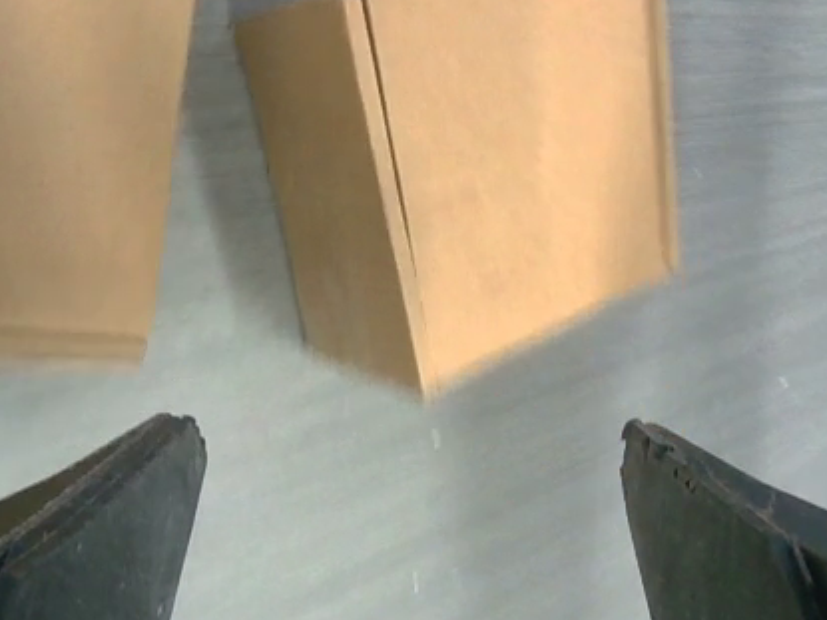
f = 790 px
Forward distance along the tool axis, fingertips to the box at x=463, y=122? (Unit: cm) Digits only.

8.6

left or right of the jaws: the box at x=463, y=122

right

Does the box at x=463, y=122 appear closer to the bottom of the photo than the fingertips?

no

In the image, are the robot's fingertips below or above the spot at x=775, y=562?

above

